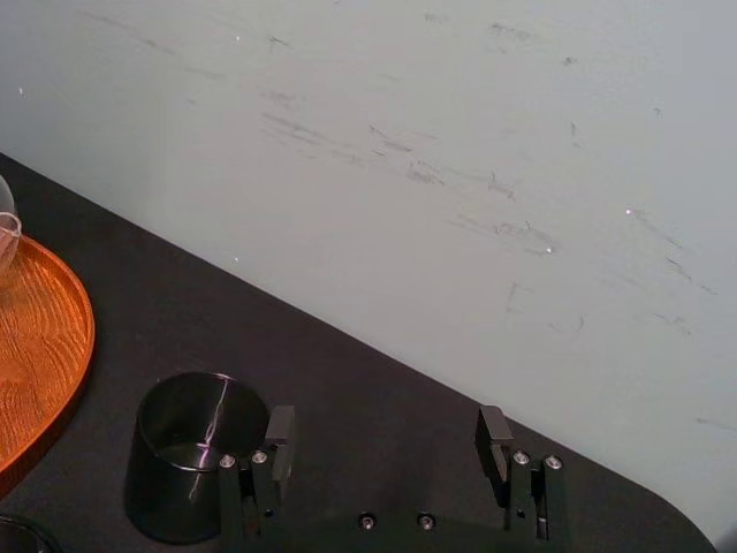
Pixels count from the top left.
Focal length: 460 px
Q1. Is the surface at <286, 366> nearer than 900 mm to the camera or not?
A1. Yes

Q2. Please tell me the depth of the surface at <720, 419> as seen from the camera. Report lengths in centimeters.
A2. I'd estimate 36.5 cm.

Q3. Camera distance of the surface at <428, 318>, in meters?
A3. It's about 0.413 m away.

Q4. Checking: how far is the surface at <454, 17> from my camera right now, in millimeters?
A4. 326 mm from the camera.

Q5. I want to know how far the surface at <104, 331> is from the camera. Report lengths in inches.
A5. I'd say 13.1 in.

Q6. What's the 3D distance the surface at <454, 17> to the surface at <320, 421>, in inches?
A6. That's roughly 12.2 in.

